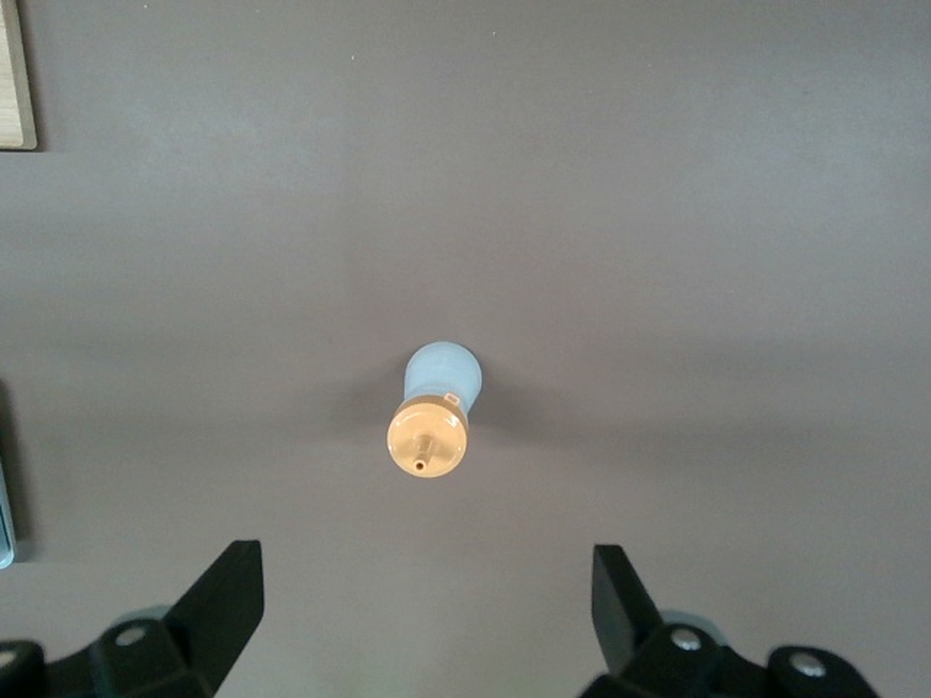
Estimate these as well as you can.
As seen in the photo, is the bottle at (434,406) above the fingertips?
Yes.
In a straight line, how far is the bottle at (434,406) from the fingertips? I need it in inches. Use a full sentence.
Right now, the bottle at (434,406) is 7.9 inches from the gripper tips.
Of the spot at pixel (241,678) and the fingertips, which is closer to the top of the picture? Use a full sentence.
The fingertips are nearer the top of the picture than the spot at pixel (241,678).
